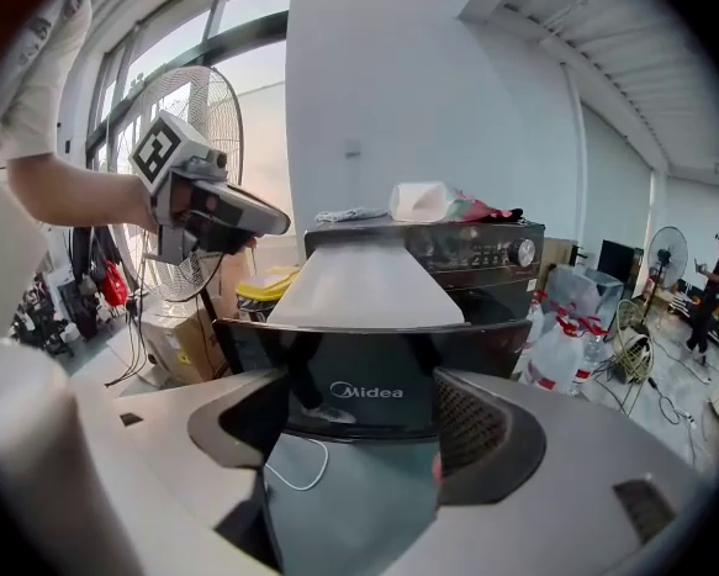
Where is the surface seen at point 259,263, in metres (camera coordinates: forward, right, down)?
(1.312, -0.763, -0.184)

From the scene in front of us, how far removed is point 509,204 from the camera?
1.016m

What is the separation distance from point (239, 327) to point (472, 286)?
0.441 meters

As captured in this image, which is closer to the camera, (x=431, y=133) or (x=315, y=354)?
(x=315, y=354)

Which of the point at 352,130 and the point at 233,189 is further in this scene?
the point at 352,130

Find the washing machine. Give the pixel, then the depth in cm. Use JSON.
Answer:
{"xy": [487, 264], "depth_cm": 37.2}

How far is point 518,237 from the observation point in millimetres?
356

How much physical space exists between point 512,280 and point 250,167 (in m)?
1.793

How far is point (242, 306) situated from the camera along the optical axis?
2.768ft

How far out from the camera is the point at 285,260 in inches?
52.08

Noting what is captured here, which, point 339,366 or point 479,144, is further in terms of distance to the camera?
point 479,144

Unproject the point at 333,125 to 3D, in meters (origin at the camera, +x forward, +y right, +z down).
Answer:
(0.839, -0.145, -0.922)

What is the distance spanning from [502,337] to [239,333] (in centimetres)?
14.7

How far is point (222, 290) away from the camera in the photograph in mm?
1016

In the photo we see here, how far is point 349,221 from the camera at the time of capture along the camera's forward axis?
53.3cm

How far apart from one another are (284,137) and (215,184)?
4.880 ft

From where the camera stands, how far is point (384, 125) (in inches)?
33.21

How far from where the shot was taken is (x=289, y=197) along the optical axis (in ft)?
4.321
